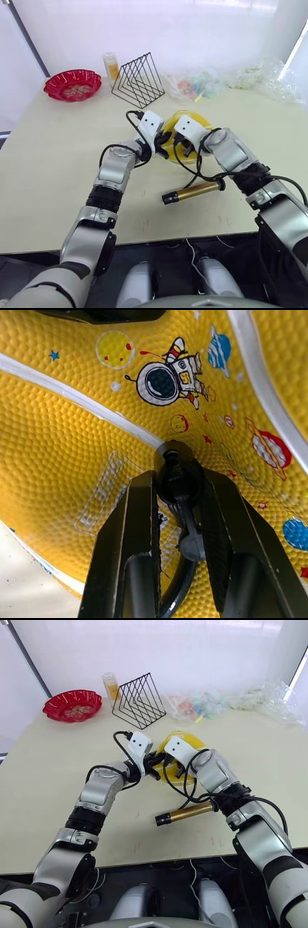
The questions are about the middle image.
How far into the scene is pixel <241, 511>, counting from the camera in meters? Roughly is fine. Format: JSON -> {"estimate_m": 0.07}
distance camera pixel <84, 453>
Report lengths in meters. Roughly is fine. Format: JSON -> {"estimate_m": 0.09}
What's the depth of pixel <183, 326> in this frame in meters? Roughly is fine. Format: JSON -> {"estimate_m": 0.08}
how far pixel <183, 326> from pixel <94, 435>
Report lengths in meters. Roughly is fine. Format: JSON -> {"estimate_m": 0.05}
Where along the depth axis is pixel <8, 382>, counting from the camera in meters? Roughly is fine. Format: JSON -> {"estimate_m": 0.08}
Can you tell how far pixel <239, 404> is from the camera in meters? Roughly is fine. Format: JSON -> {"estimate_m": 0.07}
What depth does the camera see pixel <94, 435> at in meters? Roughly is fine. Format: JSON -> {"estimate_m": 0.10}
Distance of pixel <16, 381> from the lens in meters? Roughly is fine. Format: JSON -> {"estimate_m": 0.08}
